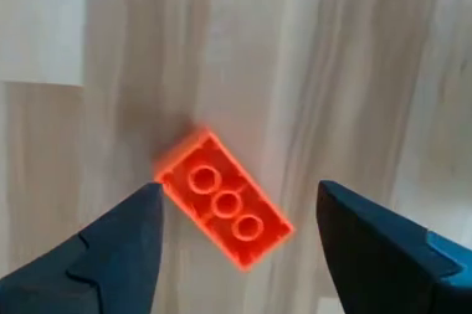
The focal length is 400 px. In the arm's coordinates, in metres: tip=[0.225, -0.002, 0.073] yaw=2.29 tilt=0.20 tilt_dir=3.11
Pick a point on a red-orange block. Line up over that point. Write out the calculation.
Red-orange block: pixel (222, 214)
Spot straight below the gripper: (210, 141)
Gap right in the picture ≈ 0.006 m
Gap up in the picture ≈ -0.033 m
Picture right, in the arm's axes = (cos(yaw), sin(yaw)) = (cos(2.29), sin(2.29)) = (-0.659, 0.752)
Picture up, in the arm's axes = (-sin(yaw), cos(yaw)) = (-0.752, -0.659)
Move = gap right * picture right + gap up * picture up = 0.006 * (-0.659, 0.752) + (-0.033) * (-0.752, -0.659) = (0.021, 0.026) m
New position = tip + move = (0.225, -0.002) + (0.021, 0.026) = (0.246, 0.024) m
Distance to move = sqrt(0.021^2 + 0.026^2) = 0.033 m
Lined up before moving (within 0.02 m)? 0.033 >= 0.02, so no
